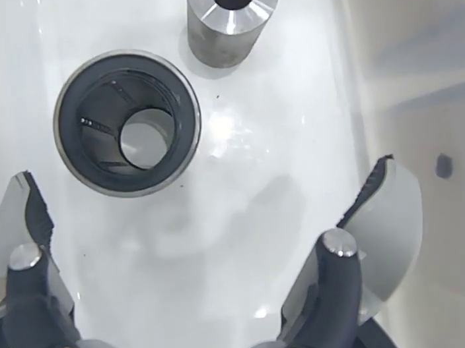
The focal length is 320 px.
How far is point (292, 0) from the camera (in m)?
0.178
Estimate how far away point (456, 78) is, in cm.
11.0
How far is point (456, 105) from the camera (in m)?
0.112
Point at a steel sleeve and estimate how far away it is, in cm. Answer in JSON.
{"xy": [222, 39], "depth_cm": 13.4}
